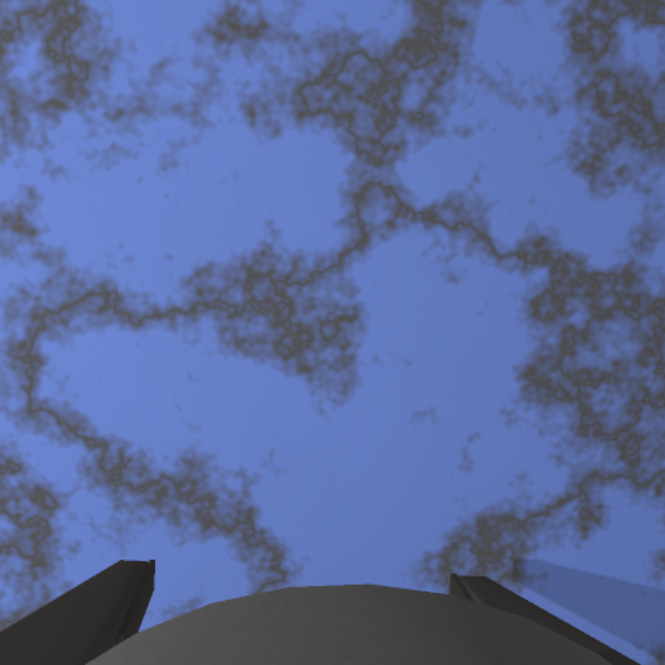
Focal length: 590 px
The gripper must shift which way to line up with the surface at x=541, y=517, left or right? right
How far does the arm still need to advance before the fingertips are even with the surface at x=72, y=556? 8.9 centimeters
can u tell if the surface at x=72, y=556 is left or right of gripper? left
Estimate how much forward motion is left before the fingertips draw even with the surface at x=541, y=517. 9.7 centimeters
